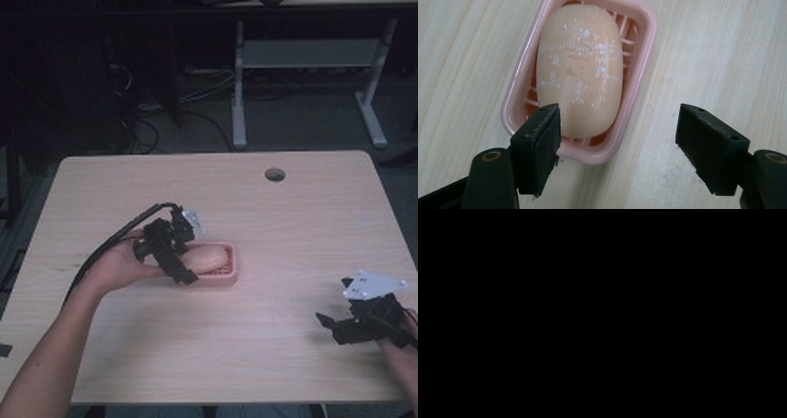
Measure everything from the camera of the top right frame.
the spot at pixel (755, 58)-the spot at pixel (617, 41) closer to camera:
The spot at pixel (617, 41)
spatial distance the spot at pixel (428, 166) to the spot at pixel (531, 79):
0.114 m
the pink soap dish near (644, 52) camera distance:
0.132 m
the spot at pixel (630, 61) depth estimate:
0.143 m
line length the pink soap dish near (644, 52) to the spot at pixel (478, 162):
0.114 m
